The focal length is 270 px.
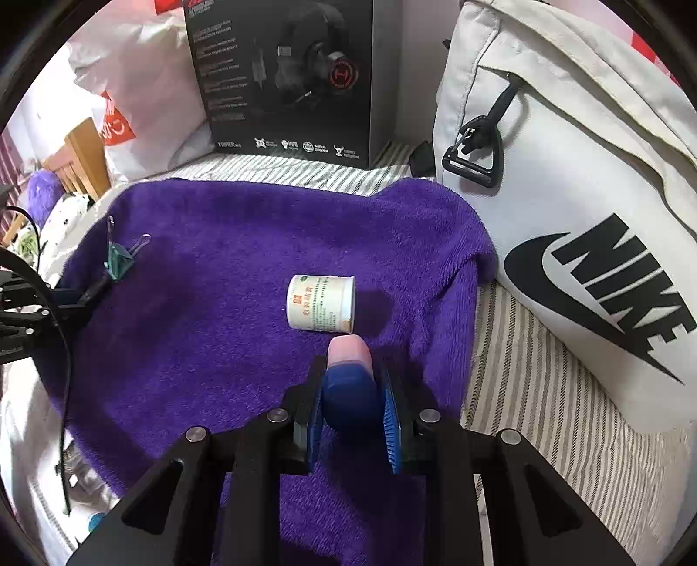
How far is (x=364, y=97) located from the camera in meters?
0.182

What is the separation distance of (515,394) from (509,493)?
0.330 feet

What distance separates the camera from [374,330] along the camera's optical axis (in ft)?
0.474

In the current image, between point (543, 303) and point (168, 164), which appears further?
point (168, 164)

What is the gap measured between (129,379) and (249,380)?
0.093 meters

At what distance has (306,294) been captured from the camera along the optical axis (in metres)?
0.128

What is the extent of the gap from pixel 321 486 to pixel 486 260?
0.143 m

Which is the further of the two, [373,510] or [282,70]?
[282,70]

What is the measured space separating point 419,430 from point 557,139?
13.9cm

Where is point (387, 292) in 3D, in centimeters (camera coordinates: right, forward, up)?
(2.0, 15.7, 0.2)

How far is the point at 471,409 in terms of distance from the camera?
4.94 inches

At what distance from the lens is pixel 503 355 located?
5.59 inches

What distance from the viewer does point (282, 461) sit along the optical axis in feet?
0.205

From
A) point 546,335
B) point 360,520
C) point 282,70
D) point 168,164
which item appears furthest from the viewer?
point 168,164

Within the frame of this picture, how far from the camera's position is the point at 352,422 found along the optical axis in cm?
9.6

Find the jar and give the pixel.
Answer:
(321, 303)

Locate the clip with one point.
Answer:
(120, 261)

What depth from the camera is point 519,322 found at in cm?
15.3

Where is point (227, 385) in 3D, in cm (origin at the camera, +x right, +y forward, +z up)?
(-6.9, 12.8, -4.8)
